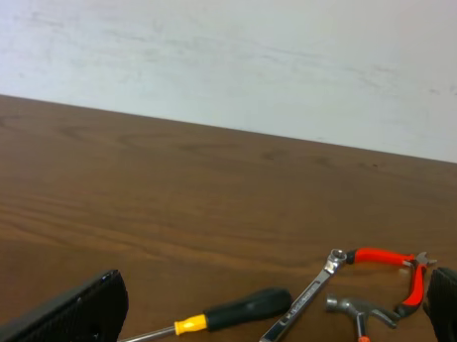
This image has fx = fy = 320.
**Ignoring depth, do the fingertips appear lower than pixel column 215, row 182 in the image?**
Yes.

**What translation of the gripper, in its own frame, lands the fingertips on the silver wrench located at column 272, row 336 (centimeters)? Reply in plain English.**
To get to the silver wrench located at column 272, row 336: 0.0 cm right, 15.0 cm down and 10.8 cm forward.

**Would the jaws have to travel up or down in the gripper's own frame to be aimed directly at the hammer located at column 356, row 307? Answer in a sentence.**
In the gripper's own frame, the vertical direction toward the hammer located at column 356, row 307 is down.

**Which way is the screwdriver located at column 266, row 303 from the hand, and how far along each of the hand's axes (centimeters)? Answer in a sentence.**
Move 0.5 cm left, 14.0 cm down and 13.2 cm forward.

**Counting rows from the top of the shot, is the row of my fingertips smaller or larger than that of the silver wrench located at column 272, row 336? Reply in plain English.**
The row number is smaller for the fingertips.

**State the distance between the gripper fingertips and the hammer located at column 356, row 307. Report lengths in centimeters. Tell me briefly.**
Around 22.4 cm to the hammer located at column 356, row 307.

